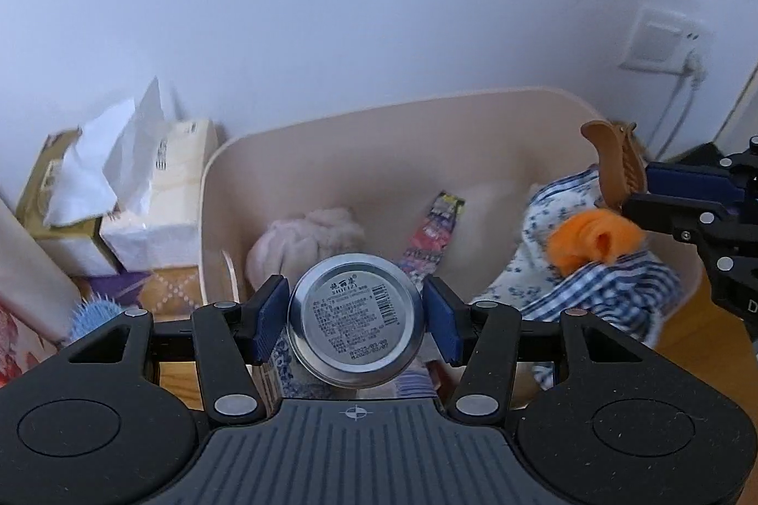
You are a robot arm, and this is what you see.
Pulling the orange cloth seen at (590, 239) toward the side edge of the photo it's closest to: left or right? right
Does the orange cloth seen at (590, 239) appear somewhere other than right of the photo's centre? no
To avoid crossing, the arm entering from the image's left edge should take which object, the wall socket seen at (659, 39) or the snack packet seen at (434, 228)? the snack packet
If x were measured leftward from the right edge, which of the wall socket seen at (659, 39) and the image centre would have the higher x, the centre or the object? the centre
